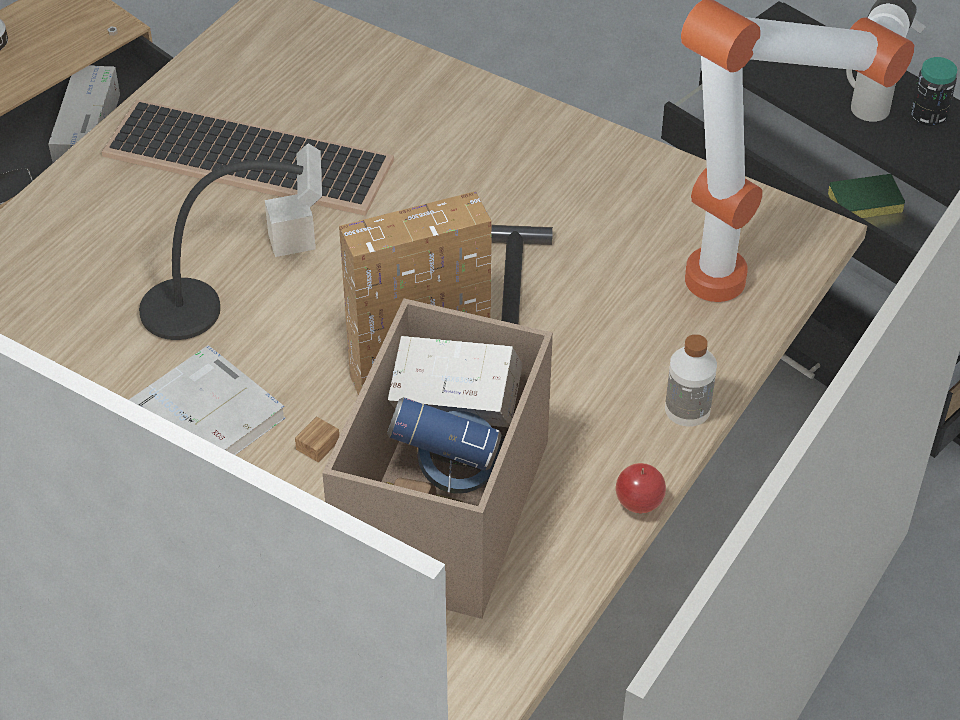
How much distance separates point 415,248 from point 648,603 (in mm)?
1011

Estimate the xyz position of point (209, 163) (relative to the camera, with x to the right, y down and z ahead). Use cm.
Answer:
(-41.6, -30.2, 292.3)

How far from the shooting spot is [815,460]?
227.0cm

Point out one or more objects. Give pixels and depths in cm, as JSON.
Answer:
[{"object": "bottle", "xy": [691, 383], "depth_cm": 253.3}, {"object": "block", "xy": [317, 439], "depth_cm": 254.8}]

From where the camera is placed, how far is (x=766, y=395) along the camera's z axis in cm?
350.2

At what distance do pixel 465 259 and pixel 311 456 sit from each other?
1.120ft

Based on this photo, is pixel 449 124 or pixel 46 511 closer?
pixel 46 511

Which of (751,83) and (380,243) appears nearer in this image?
(380,243)

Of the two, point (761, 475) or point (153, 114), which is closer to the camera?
point (153, 114)

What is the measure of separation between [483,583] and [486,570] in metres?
0.016

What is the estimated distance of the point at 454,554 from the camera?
2305mm

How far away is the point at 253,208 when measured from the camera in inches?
113.44

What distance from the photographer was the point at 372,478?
2.478 metres

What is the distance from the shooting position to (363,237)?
95.41 inches

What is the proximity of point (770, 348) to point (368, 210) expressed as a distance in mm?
644

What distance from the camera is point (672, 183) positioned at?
2.921 m

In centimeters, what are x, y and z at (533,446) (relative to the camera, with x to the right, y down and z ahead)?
(7.0, 11.2, 247.2)

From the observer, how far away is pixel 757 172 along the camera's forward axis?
321.1 cm
